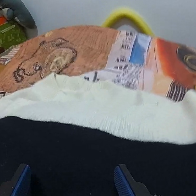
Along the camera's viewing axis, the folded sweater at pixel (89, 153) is 14 cm out.
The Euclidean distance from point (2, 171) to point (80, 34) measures 56 cm.
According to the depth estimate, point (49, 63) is 50 cm from the camera.
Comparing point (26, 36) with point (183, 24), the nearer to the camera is point (183, 24).
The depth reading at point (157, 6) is 102 cm.
